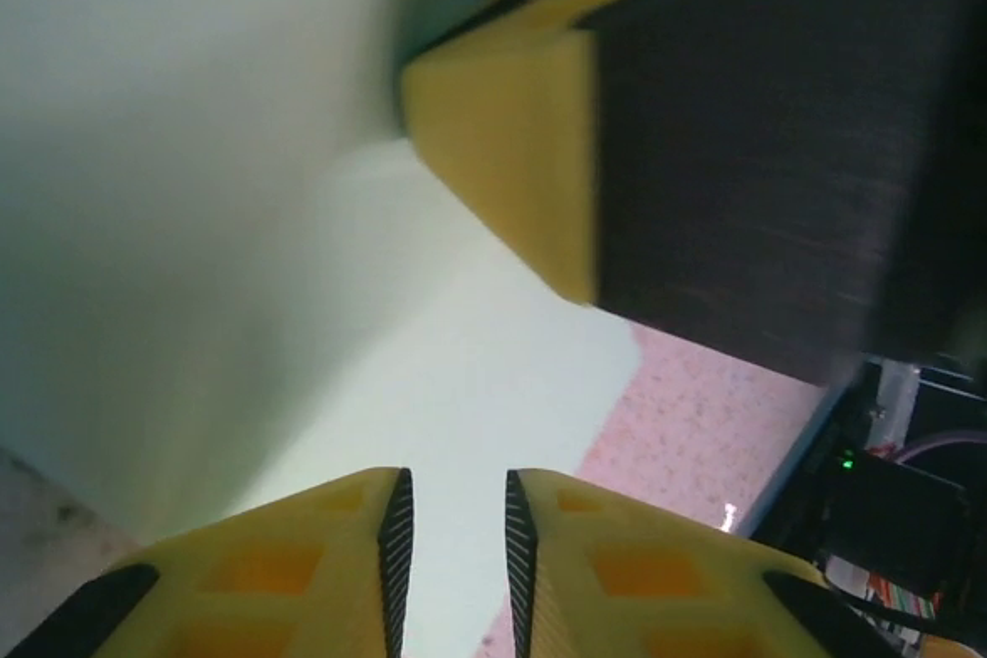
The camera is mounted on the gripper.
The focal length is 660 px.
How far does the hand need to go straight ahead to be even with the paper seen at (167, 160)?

8 millimeters

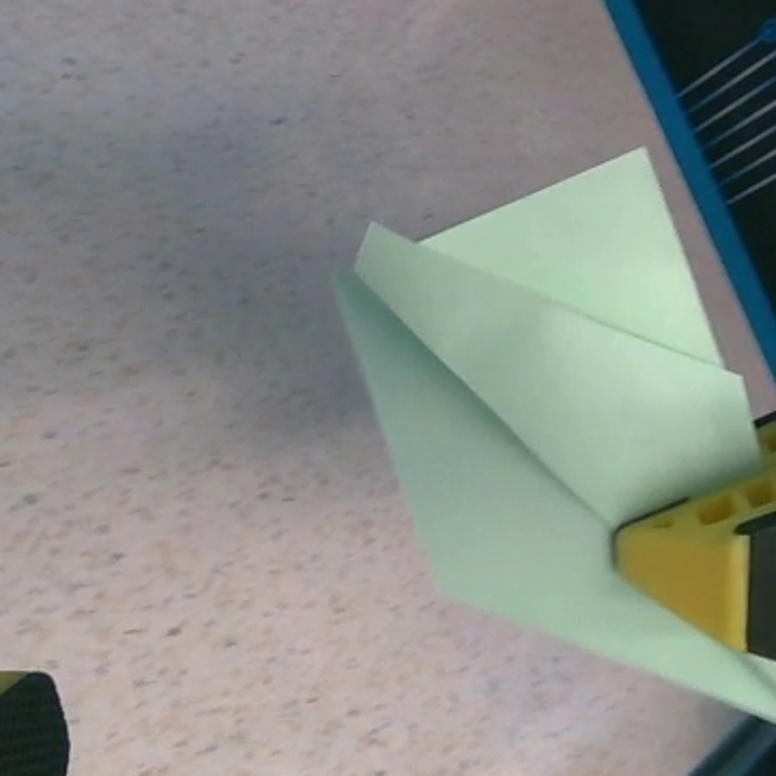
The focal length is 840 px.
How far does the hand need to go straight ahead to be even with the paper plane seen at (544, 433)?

124 millimeters

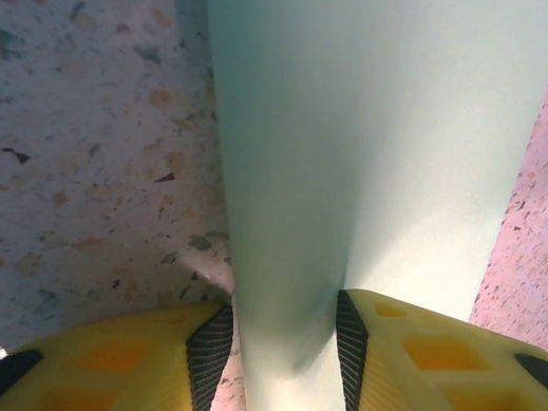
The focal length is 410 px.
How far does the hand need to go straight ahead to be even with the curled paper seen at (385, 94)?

8 millimeters

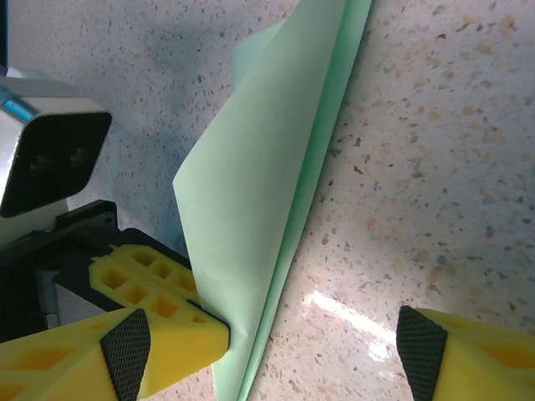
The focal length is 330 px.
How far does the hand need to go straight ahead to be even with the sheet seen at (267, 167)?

41 millimeters

